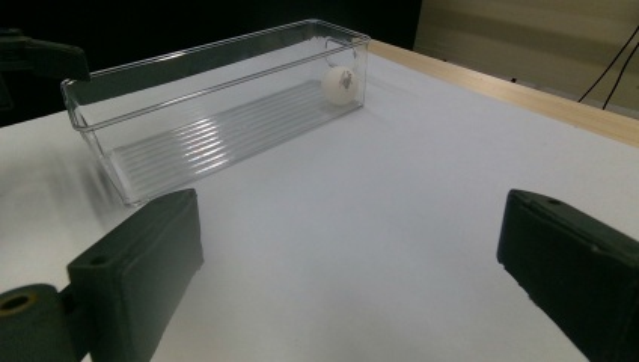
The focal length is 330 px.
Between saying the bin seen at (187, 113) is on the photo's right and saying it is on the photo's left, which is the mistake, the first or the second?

The first

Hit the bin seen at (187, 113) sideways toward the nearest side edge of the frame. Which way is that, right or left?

Left

